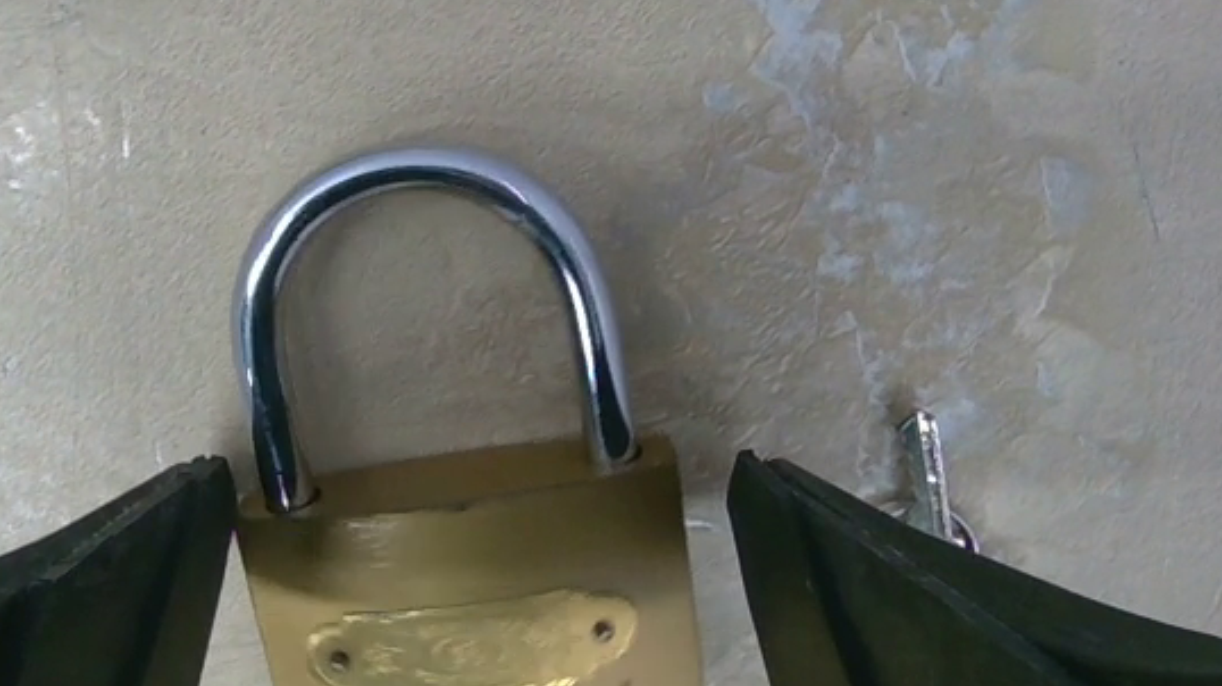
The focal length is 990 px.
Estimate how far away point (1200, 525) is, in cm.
16.5
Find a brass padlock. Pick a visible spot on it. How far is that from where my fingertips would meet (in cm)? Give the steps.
Where the fingertips would meet: pixel (481, 514), depth ≈ 14.6 cm
Brass padlock: pixel (469, 578), depth ≈ 14.5 cm
Ahead = object depth − fingertip depth = 14.5 − 14.6 = -0.1 cm
Right of the fingertips ≈ -0.2 cm
Down from the fingertips ≈ 0.9 cm
Straight-line distance = √(ahead² + right² + down²) = √((-0.1)² + (-0.2)² + 0.9²) = 0.9 cm
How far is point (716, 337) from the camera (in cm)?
15.4
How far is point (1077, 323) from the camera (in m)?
0.15
